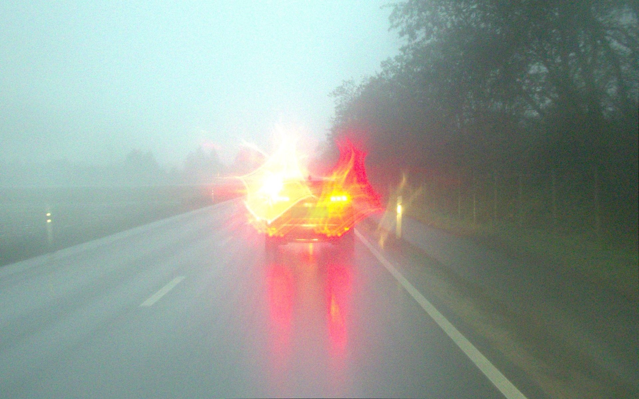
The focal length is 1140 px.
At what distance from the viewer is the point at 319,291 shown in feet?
69.4

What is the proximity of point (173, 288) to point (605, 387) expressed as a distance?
7040mm

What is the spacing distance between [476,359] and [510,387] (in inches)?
52.6

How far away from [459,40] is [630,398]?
23898 millimetres

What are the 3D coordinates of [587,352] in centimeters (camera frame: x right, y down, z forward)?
(229, 132, 964)

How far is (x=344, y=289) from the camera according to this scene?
21204mm

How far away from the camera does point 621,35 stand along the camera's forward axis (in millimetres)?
26735

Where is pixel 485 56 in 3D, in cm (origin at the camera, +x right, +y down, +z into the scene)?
(498, -410, 3384)

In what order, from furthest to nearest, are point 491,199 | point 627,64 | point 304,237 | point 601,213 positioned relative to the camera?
point 491,199 > point 601,213 > point 627,64 > point 304,237

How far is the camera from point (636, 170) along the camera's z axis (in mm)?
25163

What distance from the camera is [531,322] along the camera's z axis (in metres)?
12.3

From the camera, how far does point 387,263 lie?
832 inches

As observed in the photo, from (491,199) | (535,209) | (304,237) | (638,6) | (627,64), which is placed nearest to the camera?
(304,237)

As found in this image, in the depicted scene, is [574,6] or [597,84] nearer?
[574,6]

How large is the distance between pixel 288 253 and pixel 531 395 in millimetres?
13320

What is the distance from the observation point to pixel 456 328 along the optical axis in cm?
1163

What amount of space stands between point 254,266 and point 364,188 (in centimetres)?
250

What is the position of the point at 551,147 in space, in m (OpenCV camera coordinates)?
(8.36, -1.72, 40.66)

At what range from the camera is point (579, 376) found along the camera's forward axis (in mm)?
9359

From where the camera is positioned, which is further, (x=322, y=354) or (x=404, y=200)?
(x=404, y=200)

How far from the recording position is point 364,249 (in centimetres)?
2122

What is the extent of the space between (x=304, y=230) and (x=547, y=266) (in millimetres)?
5071

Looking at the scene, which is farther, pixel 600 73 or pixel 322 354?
pixel 600 73
